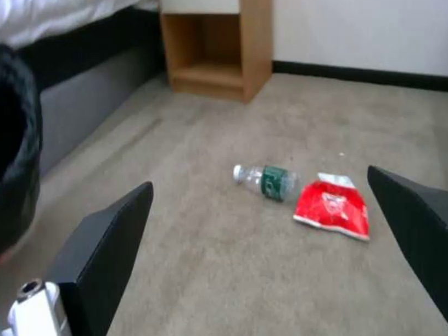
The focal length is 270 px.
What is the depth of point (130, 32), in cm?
112.5
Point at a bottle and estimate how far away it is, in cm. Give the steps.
Location: (277, 183)
Edges: (233, 173), (298, 189)
Size in the image = sqrt((298 - 233)^2 + (189 - 173)^2) = 67 px
Actual size: about 17.8 cm
Distance from the camera = focal length * actual size / size in the image = 270 * 17.8 / 67 = 71.7 cm
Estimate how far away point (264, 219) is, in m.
0.657
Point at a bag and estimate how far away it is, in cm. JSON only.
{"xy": [8, 100], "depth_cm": 43.8}
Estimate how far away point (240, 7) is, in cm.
98.4
